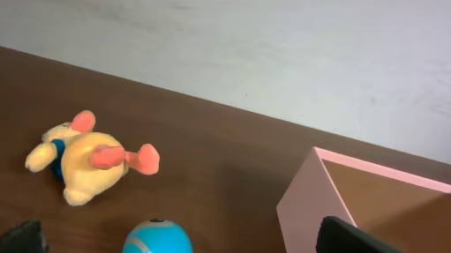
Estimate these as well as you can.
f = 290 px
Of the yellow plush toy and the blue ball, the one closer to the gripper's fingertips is the blue ball.
